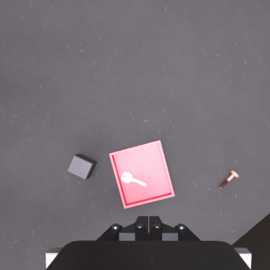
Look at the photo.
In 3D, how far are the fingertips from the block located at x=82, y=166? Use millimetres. 270 millimetres.
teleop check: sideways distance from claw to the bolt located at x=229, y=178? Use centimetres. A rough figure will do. 16 centimetres to the right.
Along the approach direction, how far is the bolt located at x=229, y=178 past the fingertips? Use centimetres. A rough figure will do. 25 centimetres.
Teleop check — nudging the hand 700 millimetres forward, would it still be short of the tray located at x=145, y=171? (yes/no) No.
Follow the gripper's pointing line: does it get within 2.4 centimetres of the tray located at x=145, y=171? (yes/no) Yes.
